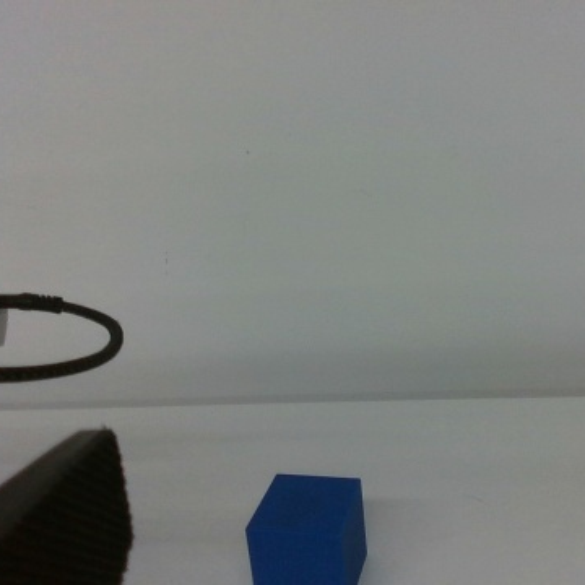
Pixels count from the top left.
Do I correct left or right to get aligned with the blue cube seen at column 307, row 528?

Left.

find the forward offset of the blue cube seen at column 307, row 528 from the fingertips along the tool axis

213 millimetres forward.

